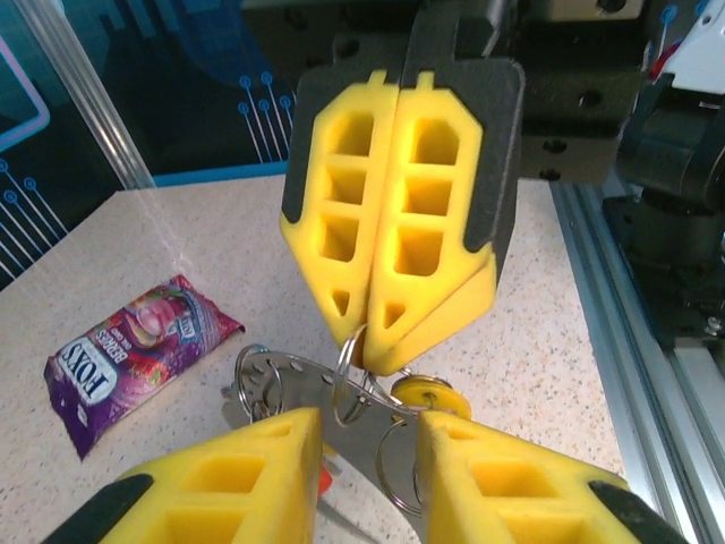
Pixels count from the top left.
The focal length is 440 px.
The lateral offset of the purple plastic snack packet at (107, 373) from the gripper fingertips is 9 inches left.
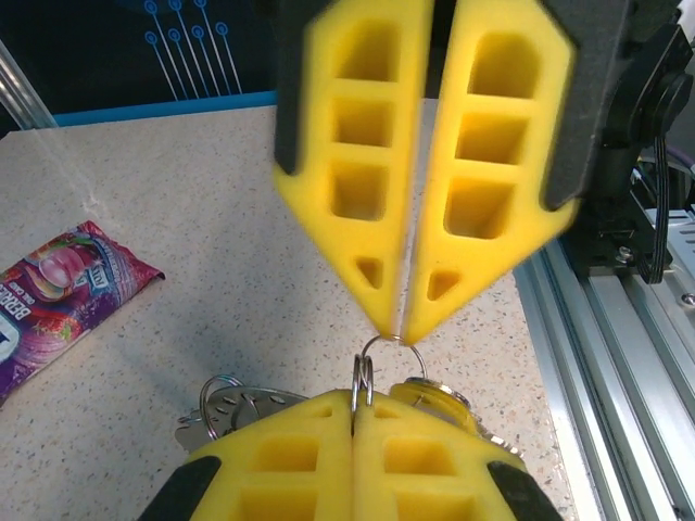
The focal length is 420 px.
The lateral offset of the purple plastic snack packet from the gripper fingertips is 10 inches left.
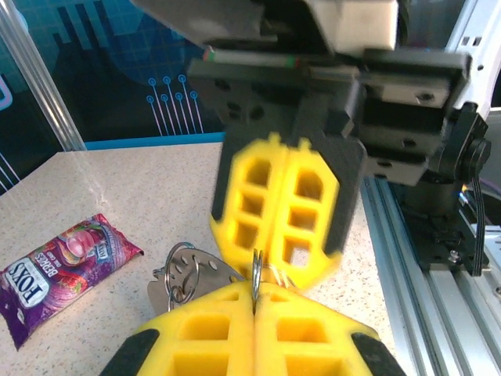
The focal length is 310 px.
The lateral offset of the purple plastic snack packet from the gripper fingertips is 10 inches left.
